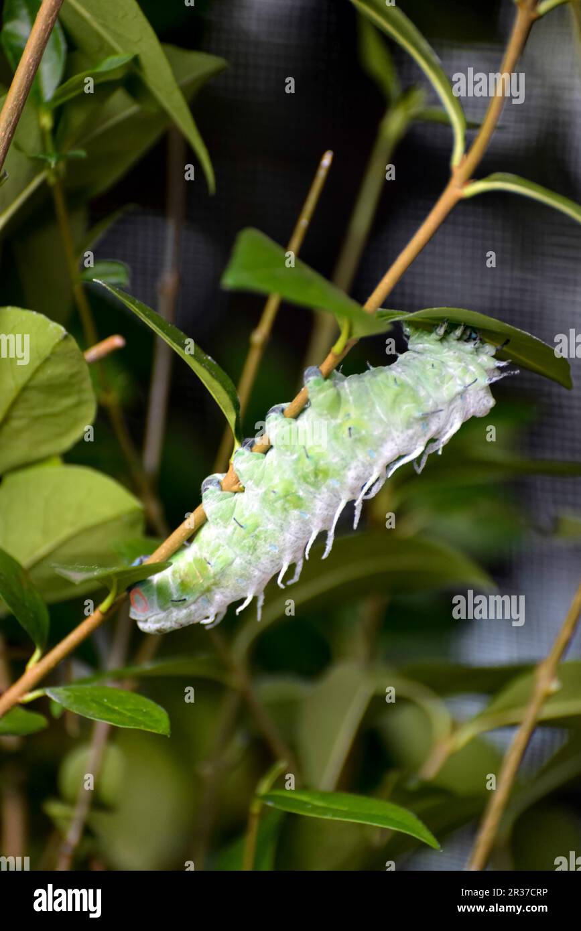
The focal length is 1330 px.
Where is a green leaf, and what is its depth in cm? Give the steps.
Position in the image: (368, 575)
Endpoints: (238, 634), (466, 556)
Size in the image = √((466 - 238)² + (634 - 556)²) = 241 px
Actual size ≈ 6.7 cm
Depth = focal length × actual size / size in the image = 1330 × 6.7 / 241 = 37.0 cm
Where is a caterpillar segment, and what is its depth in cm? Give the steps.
Position in the image: (317, 473)
Endpoints: (139, 623), (477, 339)
Size in the image = √((477 - 139)² + (623 - 339)²) = 441 px
Actual size ≈ 8.8 cm
Depth = focal length × actual size / size in the image = 1330 × 8.8 / 441 = 26.5 cm
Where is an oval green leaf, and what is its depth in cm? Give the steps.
Position in the image: (349, 811)
Endpoints: (260, 796), (437, 840)
Size in the image = √((437 - 260)² + (840 - 796)²) = 182 px
Actual size ≈ 3.6 cm
Depth = focal length × actual size / size in the image = 1330 × 3.6 / 182 = 26.3 cm
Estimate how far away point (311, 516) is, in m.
0.266
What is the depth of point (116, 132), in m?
0.312
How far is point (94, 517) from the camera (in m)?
0.294
